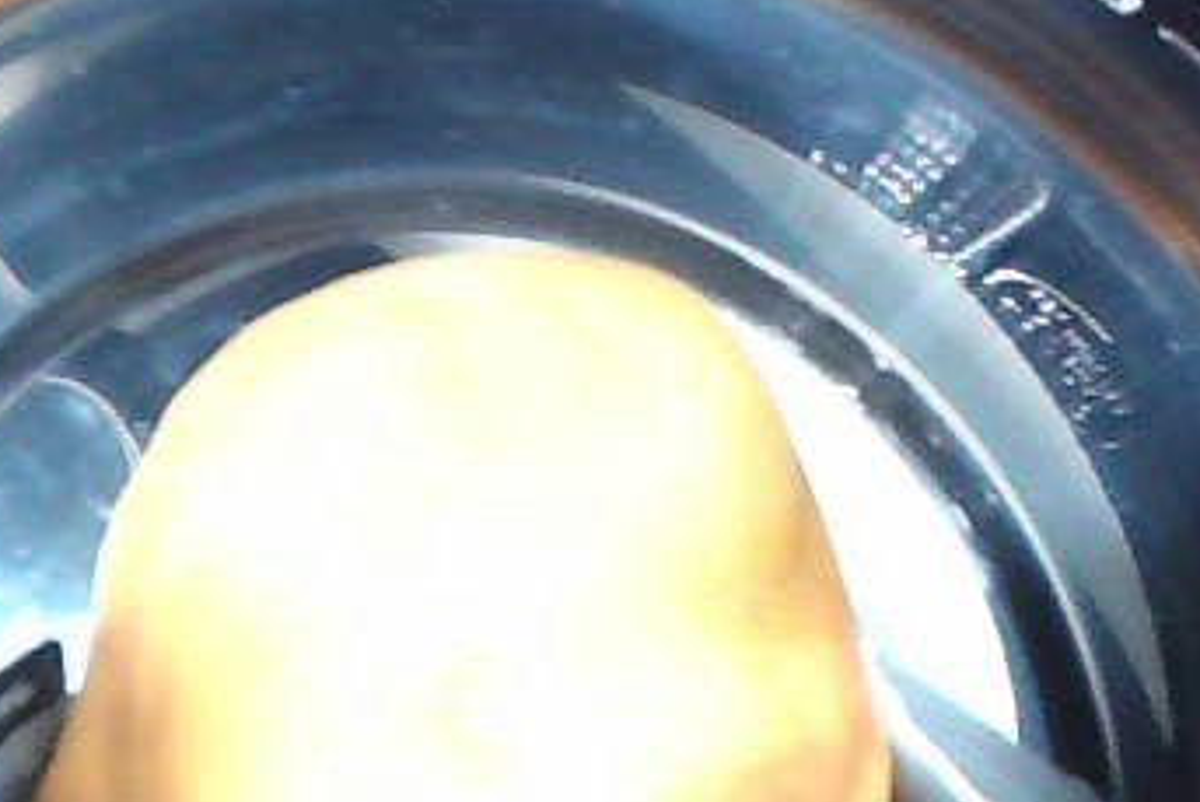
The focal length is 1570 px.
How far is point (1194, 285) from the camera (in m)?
0.139
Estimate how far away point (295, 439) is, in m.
0.098
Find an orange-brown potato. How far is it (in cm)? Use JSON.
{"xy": [474, 768], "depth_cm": 8.7}
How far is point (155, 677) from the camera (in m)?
0.096
